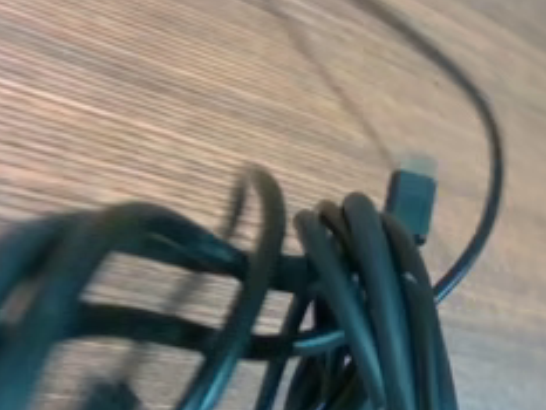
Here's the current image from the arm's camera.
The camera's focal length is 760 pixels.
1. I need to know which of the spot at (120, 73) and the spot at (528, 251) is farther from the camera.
spot at (528, 251)
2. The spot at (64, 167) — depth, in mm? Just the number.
234
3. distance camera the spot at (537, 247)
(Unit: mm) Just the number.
326
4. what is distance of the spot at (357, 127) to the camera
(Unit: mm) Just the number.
296
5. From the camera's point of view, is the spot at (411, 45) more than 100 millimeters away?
yes
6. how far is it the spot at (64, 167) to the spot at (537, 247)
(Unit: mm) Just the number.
199
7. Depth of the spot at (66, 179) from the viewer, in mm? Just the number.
233
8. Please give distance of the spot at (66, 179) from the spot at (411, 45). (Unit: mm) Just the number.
162
